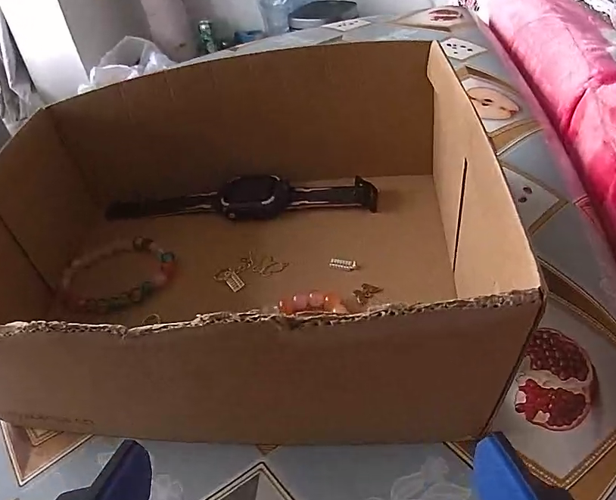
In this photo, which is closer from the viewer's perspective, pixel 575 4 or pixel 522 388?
pixel 522 388

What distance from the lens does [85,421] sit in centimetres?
21.6

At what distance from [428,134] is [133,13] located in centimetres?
210.5

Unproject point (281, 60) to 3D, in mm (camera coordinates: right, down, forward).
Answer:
(-17, -129, 298)

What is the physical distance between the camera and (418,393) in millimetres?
168

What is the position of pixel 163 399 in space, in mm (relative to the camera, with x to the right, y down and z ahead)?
(-62, 62, 183)

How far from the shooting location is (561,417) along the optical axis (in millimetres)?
201

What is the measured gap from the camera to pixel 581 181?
381 mm

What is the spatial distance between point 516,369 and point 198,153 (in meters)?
0.277

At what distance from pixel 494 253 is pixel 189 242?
0.736 feet

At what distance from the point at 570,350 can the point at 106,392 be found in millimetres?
239

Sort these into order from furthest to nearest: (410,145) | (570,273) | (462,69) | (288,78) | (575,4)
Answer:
(575,4), (462,69), (410,145), (288,78), (570,273)

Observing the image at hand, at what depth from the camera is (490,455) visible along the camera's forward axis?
0.094 meters

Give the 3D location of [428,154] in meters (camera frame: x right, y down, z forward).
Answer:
(0.090, -0.073, 0.338)

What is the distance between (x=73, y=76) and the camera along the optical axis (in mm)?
1672

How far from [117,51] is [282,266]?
181.6 centimetres

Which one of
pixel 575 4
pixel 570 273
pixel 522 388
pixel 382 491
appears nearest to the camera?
pixel 382 491

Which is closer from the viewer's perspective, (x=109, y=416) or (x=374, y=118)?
(x=109, y=416)

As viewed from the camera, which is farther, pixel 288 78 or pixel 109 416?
pixel 288 78

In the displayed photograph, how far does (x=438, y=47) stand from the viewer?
264mm

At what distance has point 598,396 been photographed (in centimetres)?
20.3

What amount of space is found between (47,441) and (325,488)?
0.568 ft

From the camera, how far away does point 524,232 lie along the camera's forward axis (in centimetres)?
14.0
